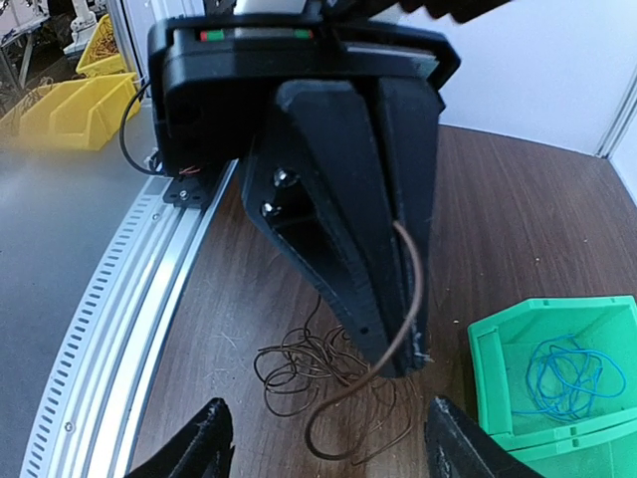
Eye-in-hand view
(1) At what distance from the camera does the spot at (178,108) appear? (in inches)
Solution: 2.7 inches
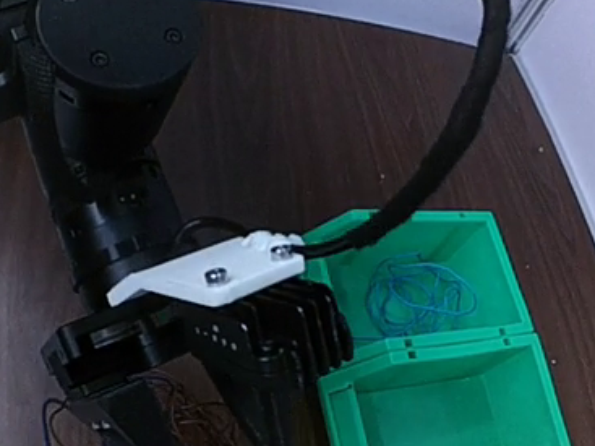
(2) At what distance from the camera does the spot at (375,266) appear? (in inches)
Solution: 20.0 inches
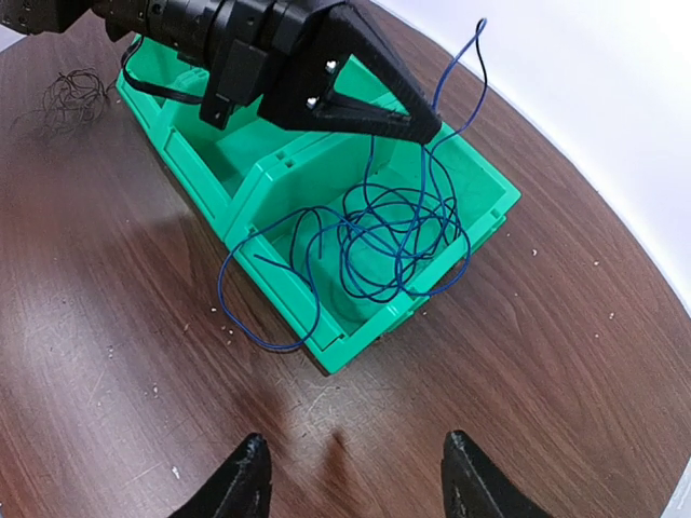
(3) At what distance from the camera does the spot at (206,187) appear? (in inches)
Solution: 10.1 inches
